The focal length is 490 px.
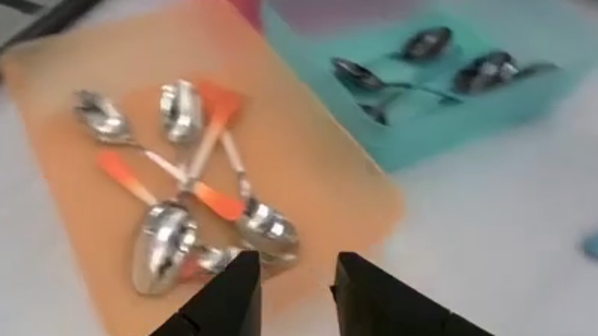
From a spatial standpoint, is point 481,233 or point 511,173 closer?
point 481,233

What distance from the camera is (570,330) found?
329mm

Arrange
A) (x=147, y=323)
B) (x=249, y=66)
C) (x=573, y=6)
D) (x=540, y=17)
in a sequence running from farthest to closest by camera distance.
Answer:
(x=573, y=6) > (x=540, y=17) > (x=249, y=66) > (x=147, y=323)

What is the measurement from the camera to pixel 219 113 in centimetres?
40.2

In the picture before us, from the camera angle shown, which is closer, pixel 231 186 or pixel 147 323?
pixel 147 323

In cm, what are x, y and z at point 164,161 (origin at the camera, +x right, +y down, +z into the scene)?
(-10.2, -0.5, 36.0)

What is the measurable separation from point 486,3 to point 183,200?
0.390 metres

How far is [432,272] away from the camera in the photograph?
34.3 centimetres

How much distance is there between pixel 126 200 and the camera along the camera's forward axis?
34.1cm

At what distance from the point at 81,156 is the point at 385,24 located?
0.327 metres

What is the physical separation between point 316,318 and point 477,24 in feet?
1.271

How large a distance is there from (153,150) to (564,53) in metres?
0.392

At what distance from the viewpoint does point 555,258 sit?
36.5 centimetres

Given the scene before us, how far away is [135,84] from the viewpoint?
409 mm

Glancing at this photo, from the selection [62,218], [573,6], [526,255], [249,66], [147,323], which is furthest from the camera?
[573,6]

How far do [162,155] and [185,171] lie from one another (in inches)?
1.13

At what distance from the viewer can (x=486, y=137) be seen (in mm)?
436

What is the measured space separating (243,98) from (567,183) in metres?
0.276

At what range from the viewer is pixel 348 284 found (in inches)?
3.63

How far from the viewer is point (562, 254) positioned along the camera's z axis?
369 millimetres

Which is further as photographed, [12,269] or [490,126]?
[490,126]

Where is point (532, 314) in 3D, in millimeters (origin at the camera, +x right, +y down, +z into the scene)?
(155, 98, 333)

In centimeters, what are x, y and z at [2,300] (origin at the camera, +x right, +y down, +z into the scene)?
(-18.5, 8.3, 28.2)
